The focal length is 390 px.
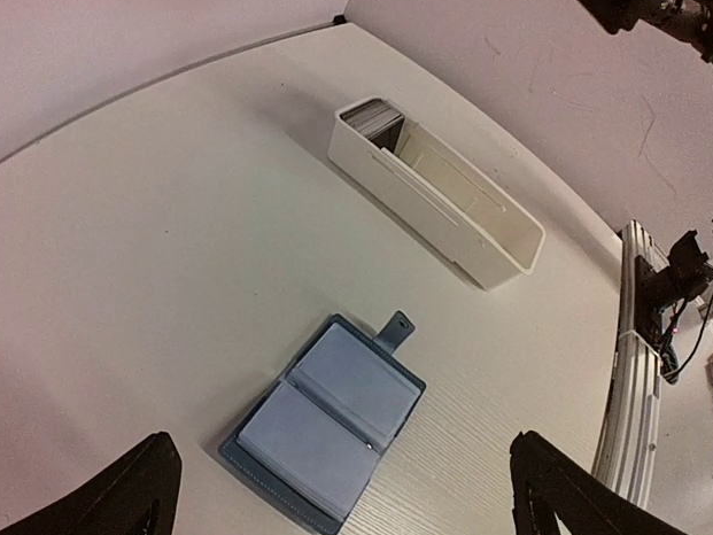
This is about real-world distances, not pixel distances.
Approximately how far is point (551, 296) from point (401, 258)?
0.227 m

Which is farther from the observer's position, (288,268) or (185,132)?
(185,132)

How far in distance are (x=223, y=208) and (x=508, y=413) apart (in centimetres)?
34.6

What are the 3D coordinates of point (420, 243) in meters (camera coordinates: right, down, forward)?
(0.071, -0.026, 0.430)

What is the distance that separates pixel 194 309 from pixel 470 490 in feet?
0.933

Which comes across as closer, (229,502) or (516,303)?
(229,502)

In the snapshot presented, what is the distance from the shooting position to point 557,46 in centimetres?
55.8

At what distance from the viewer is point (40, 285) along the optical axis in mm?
250

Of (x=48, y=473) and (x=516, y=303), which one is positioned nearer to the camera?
(x=48, y=473)

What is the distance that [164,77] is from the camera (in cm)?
45.1

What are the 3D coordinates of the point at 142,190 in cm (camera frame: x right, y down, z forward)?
(-20.5, -7.4, 33.3)

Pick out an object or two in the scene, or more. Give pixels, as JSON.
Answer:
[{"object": "long white tray", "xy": [480, 227]}]

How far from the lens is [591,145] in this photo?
2.069ft

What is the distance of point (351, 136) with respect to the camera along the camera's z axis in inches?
15.72

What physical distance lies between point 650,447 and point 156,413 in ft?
1.893

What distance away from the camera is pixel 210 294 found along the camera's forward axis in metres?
0.310

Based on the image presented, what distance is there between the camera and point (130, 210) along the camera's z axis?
0.317m

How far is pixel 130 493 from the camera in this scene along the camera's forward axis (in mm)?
68
